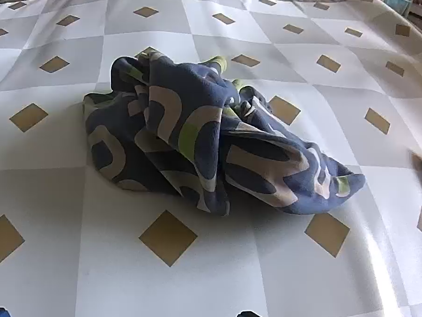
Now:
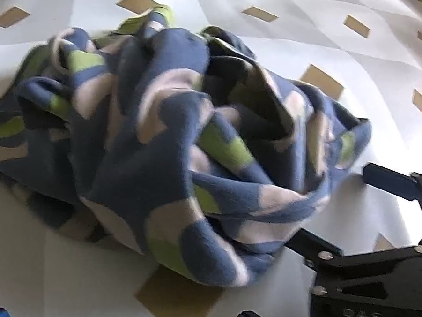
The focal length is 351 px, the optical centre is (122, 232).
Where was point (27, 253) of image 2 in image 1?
[71, 213]
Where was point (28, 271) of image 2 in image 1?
[72, 224]
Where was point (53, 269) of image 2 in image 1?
[88, 222]
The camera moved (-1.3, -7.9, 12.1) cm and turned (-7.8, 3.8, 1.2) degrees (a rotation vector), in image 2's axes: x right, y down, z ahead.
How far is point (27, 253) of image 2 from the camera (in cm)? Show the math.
In image 1: (71, 213)
Lens distortion: small
With the camera's turn undone = (71, 213) rotated by (7.8, -3.8, -1.2) degrees = (45, 165)
Shift in y = 165 - 253 = -88 px
Pixels from centre = 165 - 232 = -67 px
Depth = (focal length · move down - pixels from centre · move ahead) / shift = (351 · (-7.9) - (-67) · 12.1) / (-88) = (-2772.9 - (-810.7)) / (-88) = -1962.2 / (-88) = 22.3 cm
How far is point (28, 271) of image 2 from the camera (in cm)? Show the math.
In image 1: (72, 224)
Lens distortion: small
With the camera's turn undone = (72, 224) rotated by (7.8, -3.8, -1.2) degrees = (47, 177)
Shift in y = 177 - 271 = -94 px
Pixels from centre = 177 - 232 = -55 px
Depth = (focal length · move down - pixels from centre · move ahead) / shift = (351 · (-7.9) - (-55) · 12.1) / (-94) = (-2772.9 - (-665.5)) / (-94) = -2107.4 / (-94) = 22.4 cm
